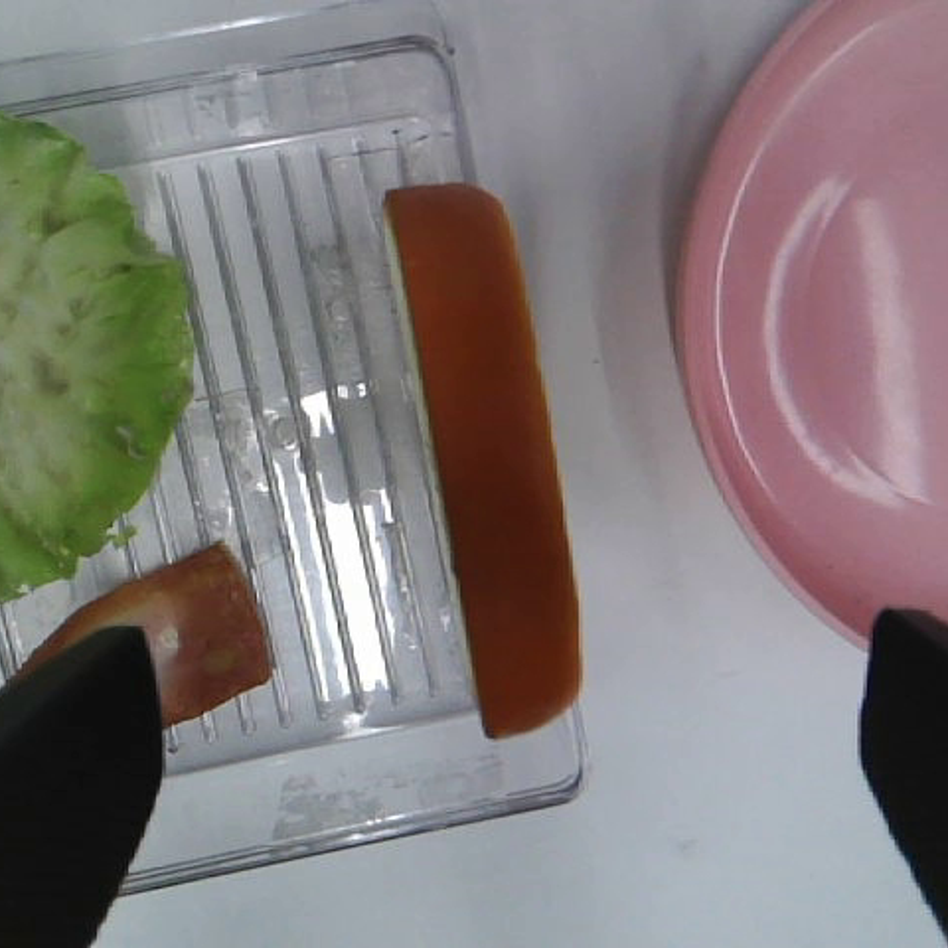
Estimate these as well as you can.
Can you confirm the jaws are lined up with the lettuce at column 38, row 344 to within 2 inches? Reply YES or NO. NO
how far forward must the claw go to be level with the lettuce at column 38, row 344 137 millimetres more.
